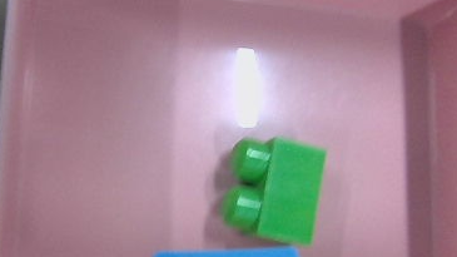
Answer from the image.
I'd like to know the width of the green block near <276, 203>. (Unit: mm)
Maybe 53 mm.

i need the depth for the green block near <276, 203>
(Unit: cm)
About 37.8 cm.

